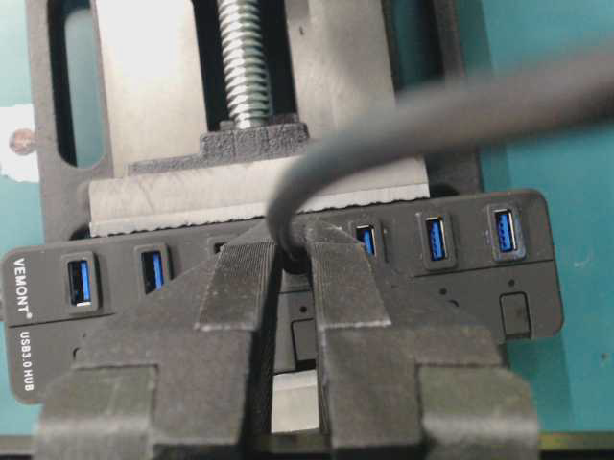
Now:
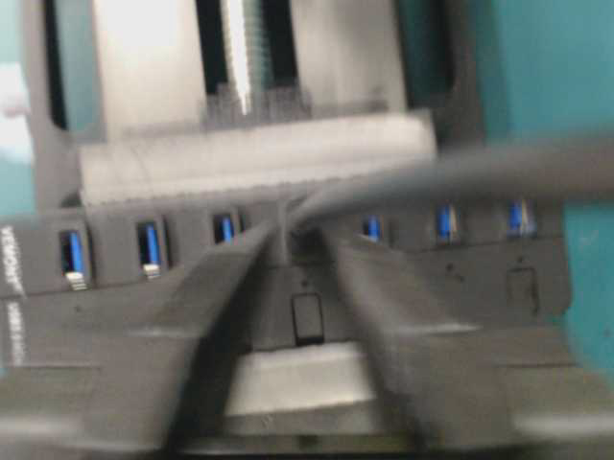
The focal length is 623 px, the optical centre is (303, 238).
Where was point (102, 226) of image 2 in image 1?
[109, 256]
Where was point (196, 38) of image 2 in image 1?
[198, 78]
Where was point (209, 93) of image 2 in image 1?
[211, 130]
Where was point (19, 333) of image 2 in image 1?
[30, 360]
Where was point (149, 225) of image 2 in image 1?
[154, 256]
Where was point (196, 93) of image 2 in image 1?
[199, 131]
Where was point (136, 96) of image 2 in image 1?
[142, 133]
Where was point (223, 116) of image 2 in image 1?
[224, 151]
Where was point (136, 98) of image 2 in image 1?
[142, 135]
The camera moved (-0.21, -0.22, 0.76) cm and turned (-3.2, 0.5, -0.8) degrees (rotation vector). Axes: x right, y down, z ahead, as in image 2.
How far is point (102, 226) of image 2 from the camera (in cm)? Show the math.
In image 1: (109, 256)
Lens distortion: small
With the camera's turn undone = (109, 256) rotated by (3.2, -0.5, 0.8) degrees = (103, 218)
Parallax in y = 218 - 226 = -8 px, too small to triangulate
Estimated depth: about 17.2 cm
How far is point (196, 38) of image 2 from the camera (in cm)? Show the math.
In image 1: (198, 78)
Lens distortion: small
With the camera's turn undone = (198, 78) rotated by (3.2, -0.5, 0.8) degrees = (193, 39)
Parallax in x = 193 - 196 = -3 px, too small to triangulate
Estimated depth: about 20.2 cm
